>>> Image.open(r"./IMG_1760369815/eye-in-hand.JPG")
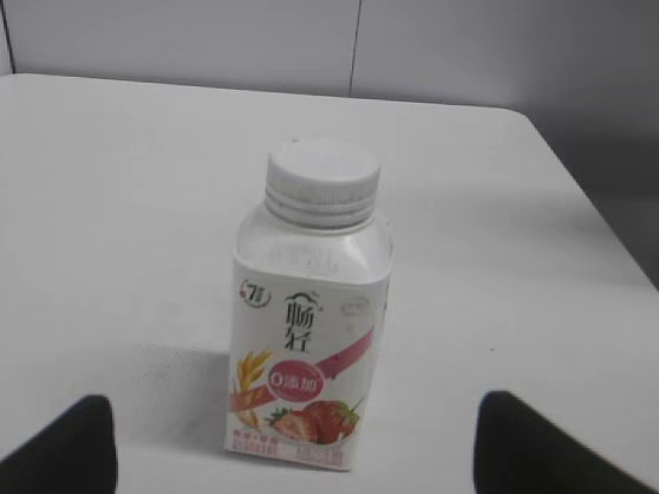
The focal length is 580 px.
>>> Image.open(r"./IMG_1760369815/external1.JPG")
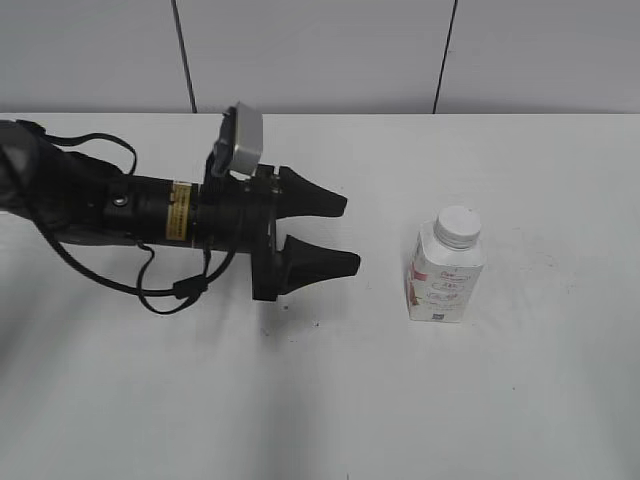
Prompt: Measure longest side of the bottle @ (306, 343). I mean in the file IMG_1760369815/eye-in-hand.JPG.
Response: 128 mm

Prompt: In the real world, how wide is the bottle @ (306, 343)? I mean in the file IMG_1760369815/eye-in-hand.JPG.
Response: 56 mm

